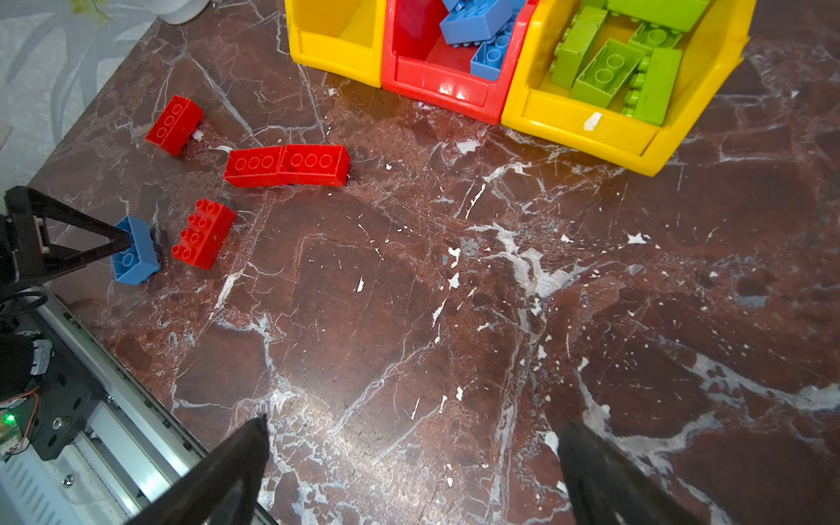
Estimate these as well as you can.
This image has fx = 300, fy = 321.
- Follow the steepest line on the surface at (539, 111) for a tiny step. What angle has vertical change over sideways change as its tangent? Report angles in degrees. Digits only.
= 45
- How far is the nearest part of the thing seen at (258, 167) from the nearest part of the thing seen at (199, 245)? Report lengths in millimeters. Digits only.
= 24
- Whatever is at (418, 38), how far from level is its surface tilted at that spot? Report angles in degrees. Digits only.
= 89
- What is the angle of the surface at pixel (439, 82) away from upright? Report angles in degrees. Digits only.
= 47
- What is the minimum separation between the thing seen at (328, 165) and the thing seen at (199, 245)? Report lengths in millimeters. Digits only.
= 68
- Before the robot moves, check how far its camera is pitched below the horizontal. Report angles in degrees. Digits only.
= 70
